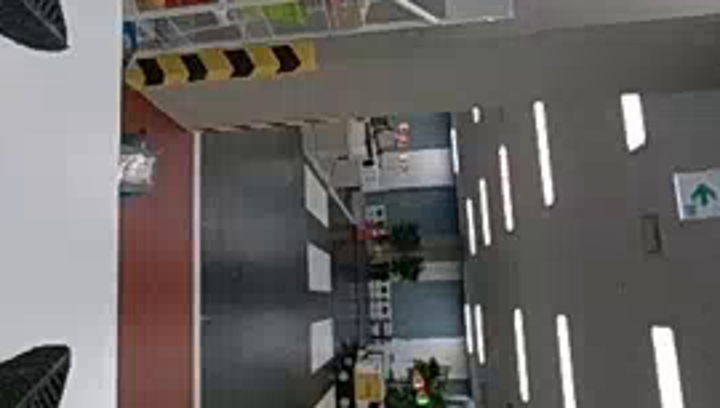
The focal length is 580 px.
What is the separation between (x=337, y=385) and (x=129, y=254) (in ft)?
20.53

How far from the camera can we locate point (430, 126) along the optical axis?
10.26 m

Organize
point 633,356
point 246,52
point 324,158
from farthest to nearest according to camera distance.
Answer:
point 324,158 → point 633,356 → point 246,52

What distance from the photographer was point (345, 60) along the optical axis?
2.31 metres

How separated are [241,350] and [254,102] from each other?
1.87 m

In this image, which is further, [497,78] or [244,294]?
[244,294]

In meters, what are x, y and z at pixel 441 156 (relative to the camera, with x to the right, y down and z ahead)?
(1.399, -0.850, 10.424)

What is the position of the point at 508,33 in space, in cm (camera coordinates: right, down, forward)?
(54.2, -63.5, 220.4)

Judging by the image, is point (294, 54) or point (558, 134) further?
point (558, 134)

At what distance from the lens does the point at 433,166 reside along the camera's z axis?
34.277 ft

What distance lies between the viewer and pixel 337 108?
111.06 inches

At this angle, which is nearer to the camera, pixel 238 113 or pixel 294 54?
pixel 294 54

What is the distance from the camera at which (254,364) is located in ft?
13.60

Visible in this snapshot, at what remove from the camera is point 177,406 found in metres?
2.78

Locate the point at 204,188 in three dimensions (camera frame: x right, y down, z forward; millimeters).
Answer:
(-931, -95, 3364)

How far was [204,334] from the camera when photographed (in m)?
3.17

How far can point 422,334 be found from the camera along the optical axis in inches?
394.50

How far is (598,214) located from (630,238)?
2.005 feet

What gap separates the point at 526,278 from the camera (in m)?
7.87

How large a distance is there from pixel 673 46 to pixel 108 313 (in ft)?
8.12

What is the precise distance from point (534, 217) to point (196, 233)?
503.4cm

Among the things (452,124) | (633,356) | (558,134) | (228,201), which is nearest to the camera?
(228,201)

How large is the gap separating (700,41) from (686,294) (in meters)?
1.85
